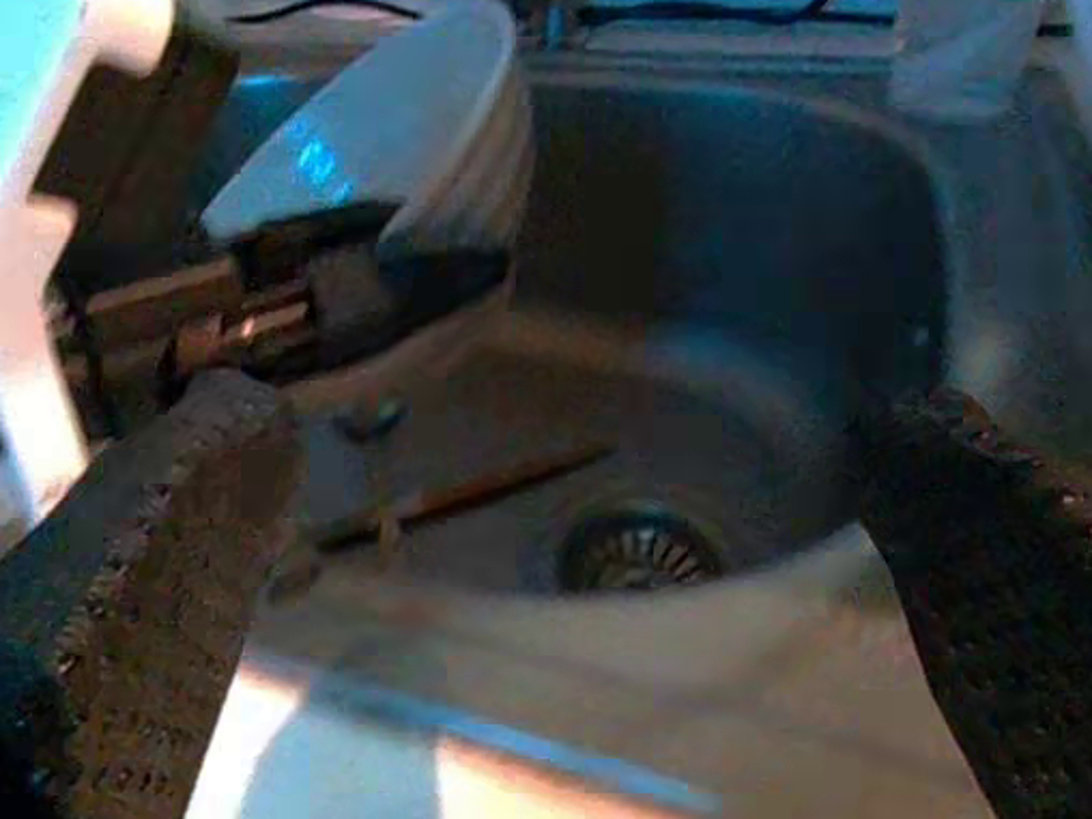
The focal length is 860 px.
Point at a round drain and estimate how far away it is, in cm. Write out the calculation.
Location: (641, 549)
Edges: (560, 549), (713, 544)
Apparent size = √((713 - 560)² + (549 - 544)²) = 153 px
Real size ≈ 7.6 cm
Depth = focal length × real size / apparent size = 860 × 7.6 / 153 = 42.7 cm
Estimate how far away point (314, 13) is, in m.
0.596
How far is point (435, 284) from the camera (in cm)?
18.3
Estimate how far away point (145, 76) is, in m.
0.118
